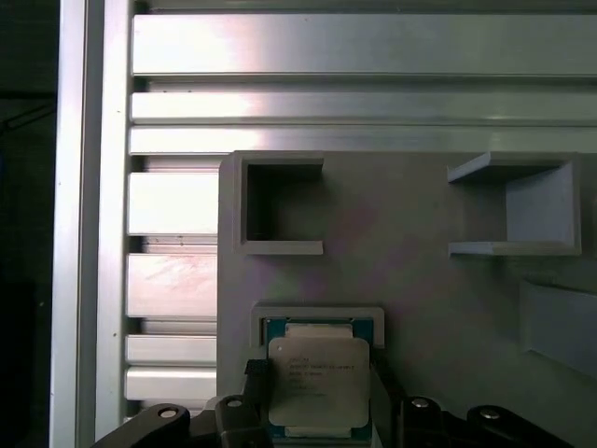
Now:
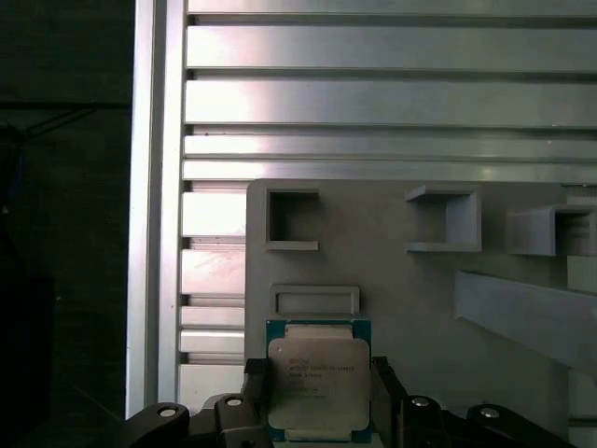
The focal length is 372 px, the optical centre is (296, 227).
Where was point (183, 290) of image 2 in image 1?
[130, 312]
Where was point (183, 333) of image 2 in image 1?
[129, 373]
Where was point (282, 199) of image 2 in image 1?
[270, 180]
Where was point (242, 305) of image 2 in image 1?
[212, 332]
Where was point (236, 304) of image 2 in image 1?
[205, 331]
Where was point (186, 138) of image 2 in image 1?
[134, 96]
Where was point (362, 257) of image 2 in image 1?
[386, 263]
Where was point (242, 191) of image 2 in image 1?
[214, 171]
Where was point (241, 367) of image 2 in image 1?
hidden
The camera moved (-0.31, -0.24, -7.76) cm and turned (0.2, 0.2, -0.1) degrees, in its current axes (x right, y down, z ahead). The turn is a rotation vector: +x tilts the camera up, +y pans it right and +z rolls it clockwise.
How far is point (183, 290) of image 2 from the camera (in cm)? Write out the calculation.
Same point in image 1: (130, 312)
Lens distortion: small
Without the rotation = (130, 312) rotated by (-0.2, -0.2, 0.1) degrees = (128, 313)
Disparity in x = 128 - 183 = -55 px
Pixels from centre = 128 - 296 = -168 px
Depth = (focal length * move right - pixels from centre * move ahead) / disparity = (372 * (-0.31) - (-168) * (-7.76)) / (-55) = (-115.32 - 1303.68) / (-55) = -1419 / (-55) = 25.8 cm
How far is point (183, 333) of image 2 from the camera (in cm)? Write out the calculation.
Same point in image 1: (129, 373)
Lens distortion: small
Without the rotation = (129, 373) rotated by (-0.2, -0.2, 0.1) degrees = (127, 374)
Disparity in x = 127 - 183 = -56 px
Pixels from centre = 127 - 296 = -169 px
Depth = (focal length * move right - pixels from centre * move ahead) / disparity = (372 * (-0.31) - (-169) * (-7.76)) / (-56) = (-115.32 - 1311.44) / (-56) = -1426.76 / (-56) = 25.5 cm
